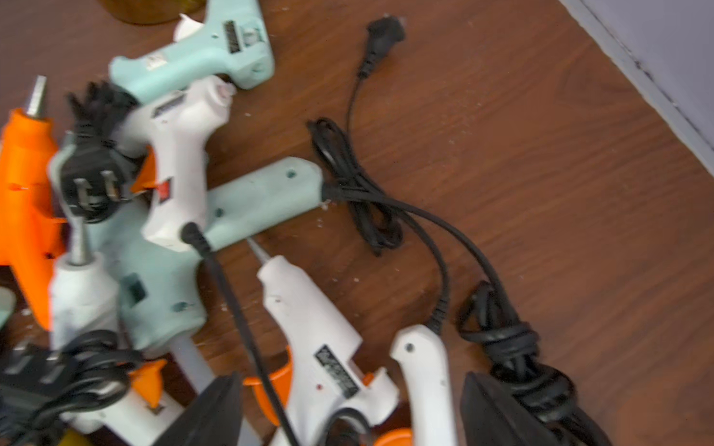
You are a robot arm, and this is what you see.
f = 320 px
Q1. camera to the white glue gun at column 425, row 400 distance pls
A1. Roughly 18.1 cm.

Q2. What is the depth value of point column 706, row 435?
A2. It's 18.5 cm away.

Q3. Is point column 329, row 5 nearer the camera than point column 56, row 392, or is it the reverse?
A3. Should be point column 56, row 392.

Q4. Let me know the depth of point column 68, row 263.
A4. 16.7 cm.

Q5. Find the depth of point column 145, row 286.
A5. It's roughly 18.7 cm from the lens.

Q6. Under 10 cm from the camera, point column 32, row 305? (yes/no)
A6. No.

